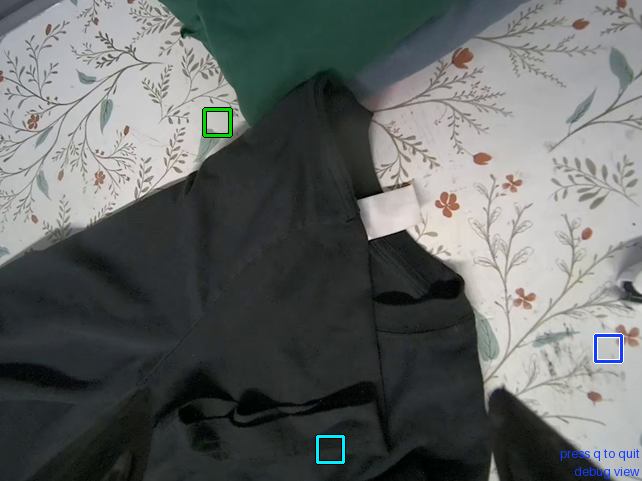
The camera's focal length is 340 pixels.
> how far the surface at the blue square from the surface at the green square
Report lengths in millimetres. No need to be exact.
332
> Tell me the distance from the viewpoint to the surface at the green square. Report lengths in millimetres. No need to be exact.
298
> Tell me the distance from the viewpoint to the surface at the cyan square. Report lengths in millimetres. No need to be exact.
259
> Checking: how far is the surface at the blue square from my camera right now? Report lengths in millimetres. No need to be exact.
225
